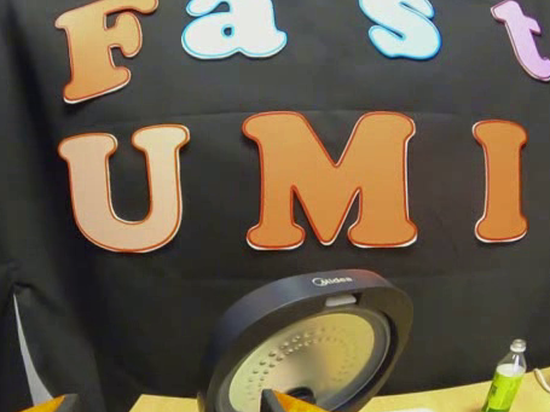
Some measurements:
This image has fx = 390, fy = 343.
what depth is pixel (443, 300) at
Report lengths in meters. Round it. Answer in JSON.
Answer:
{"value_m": 0.83}
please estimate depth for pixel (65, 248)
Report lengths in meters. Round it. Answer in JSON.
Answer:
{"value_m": 0.87}
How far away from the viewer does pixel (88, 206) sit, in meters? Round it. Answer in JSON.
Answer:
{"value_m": 0.83}
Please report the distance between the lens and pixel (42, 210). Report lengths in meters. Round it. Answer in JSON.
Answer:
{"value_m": 0.85}
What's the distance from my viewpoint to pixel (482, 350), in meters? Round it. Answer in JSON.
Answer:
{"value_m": 0.83}
